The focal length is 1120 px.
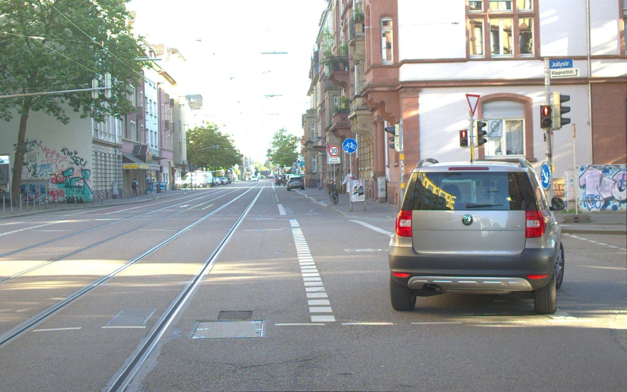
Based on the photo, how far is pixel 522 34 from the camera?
42399 mm

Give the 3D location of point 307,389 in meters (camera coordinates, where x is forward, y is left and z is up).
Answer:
(8.13, 0.03, -1.42)

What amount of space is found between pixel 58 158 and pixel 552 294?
2710 inches

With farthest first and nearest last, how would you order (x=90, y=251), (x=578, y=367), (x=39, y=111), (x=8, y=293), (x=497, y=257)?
(x=39, y=111), (x=90, y=251), (x=8, y=293), (x=497, y=257), (x=578, y=367)

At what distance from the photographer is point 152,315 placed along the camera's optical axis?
12238 mm

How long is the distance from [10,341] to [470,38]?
33.5 metres

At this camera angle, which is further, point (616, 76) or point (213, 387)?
point (616, 76)

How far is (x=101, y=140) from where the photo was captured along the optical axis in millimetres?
77407

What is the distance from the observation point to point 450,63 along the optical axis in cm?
4206

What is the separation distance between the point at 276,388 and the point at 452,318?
13.4 feet

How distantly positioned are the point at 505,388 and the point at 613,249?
14237 millimetres

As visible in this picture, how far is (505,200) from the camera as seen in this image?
11.4m

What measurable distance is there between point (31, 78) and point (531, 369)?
59.6 meters

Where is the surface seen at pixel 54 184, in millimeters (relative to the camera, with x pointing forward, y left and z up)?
(76760, 17629, 552)

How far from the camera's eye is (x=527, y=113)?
139 ft

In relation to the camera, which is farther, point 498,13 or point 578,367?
point 498,13

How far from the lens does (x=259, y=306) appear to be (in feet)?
42.4

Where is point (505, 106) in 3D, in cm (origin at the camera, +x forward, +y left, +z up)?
(4239, -734, 322)

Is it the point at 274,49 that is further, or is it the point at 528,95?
the point at 274,49

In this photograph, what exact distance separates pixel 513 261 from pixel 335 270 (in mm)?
6208

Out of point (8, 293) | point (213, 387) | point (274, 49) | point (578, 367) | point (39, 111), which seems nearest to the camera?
point (213, 387)

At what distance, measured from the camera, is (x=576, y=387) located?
8.21 meters

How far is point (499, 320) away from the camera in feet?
38.8
